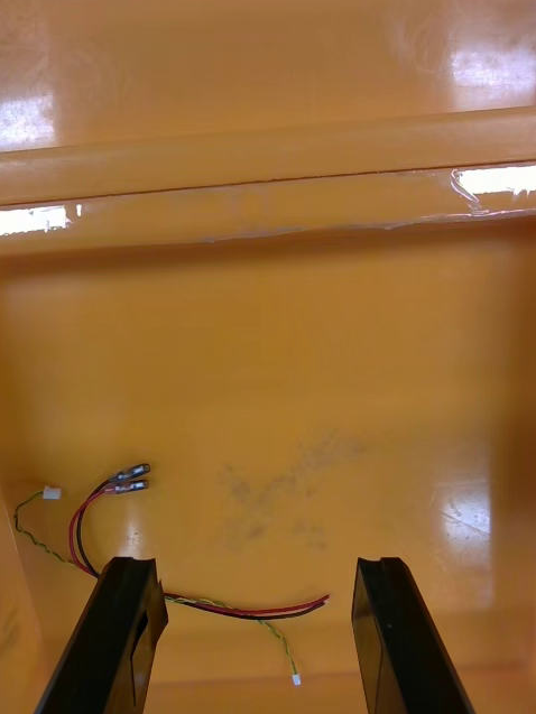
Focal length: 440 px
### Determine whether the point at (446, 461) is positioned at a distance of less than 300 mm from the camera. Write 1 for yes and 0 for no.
1

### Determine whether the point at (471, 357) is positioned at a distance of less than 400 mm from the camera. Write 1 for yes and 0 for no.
1

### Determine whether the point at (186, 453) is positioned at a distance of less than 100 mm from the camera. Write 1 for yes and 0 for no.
0

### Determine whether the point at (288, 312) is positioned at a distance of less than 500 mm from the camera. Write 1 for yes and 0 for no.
1

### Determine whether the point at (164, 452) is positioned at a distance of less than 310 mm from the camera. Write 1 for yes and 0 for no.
1

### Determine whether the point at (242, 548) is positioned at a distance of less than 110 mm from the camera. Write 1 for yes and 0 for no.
0

